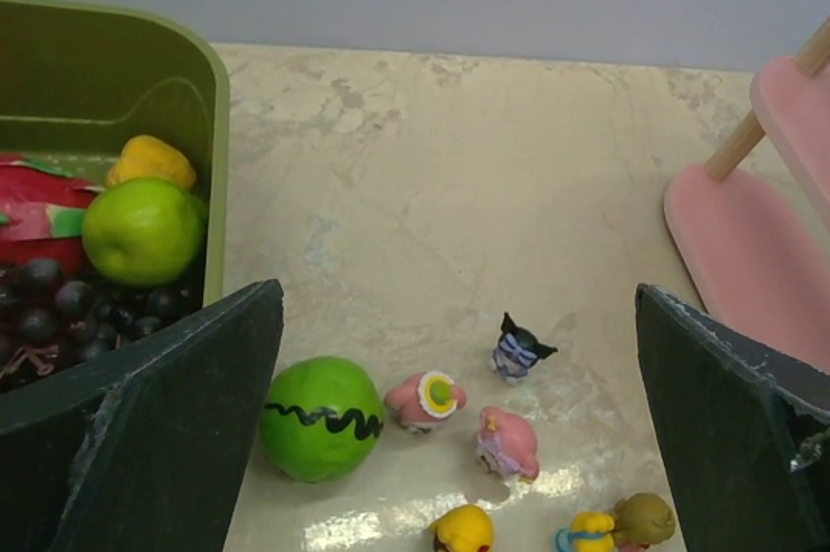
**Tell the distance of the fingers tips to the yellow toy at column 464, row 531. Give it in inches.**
12.0 inches.

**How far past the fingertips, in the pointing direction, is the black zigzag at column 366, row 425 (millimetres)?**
69 millimetres.

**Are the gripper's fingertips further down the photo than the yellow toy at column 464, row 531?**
Nope.

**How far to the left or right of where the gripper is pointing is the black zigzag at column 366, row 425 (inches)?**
Left by 2.8 inches.

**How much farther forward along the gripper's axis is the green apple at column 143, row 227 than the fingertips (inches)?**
6.1 inches.

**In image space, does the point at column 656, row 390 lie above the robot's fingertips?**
Nope.

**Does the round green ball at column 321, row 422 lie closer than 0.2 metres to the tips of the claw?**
Nope.

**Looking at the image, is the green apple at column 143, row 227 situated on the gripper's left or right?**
Left.

